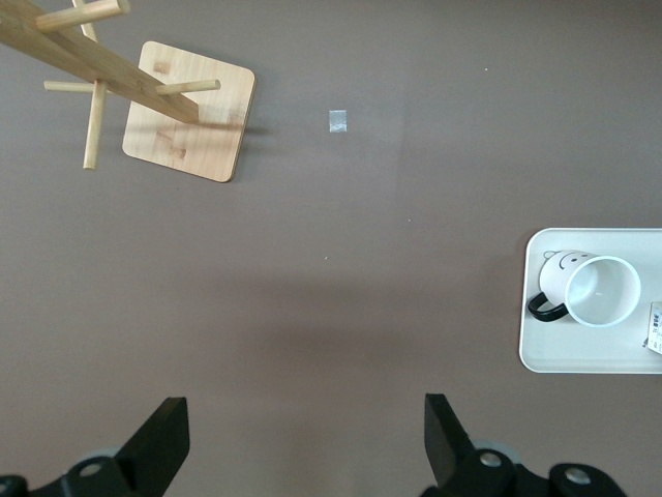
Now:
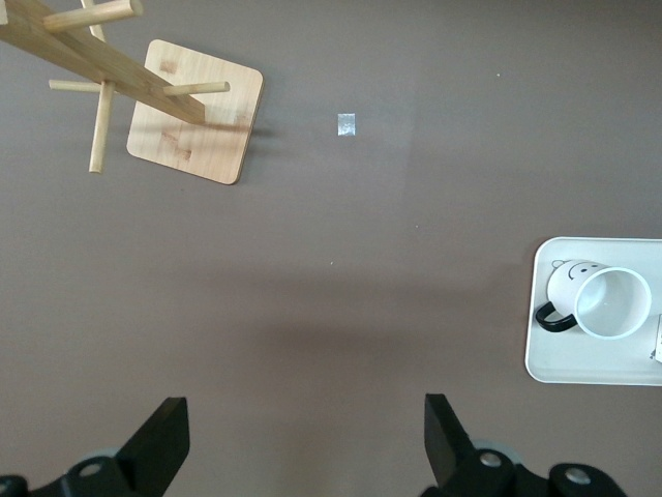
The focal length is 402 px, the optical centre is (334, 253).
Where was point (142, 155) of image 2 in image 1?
[137, 155]
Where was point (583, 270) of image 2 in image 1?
[574, 260]
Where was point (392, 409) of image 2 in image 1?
[389, 402]
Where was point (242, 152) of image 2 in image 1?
[236, 150]
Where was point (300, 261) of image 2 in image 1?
[295, 257]
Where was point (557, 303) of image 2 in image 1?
[549, 293]
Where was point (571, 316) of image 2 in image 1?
[562, 305]
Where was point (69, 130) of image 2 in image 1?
[65, 132]
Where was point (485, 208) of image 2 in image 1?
[476, 201]
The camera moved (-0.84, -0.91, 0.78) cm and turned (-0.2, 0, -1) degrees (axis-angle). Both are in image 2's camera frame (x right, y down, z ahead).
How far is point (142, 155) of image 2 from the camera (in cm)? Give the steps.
Match in image 1: (137, 155)
Lens distortion: small
With the camera's turn undone = (137, 155) rotated by (0.2, 0, 1) degrees = (139, 150)
Parallax in y = 150 - 155 = -5 px, too small to triangulate
Depth: about 56.3 cm
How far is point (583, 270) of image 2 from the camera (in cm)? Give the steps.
Match in image 1: (574, 260)
Lens distortion: small
With the camera's turn undone = (574, 260) rotated by (0.2, 0, 1) degrees = (574, 263)
Parallax in x = 574 - 583 = -9 px, too small to triangulate
Depth: about 51.9 cm
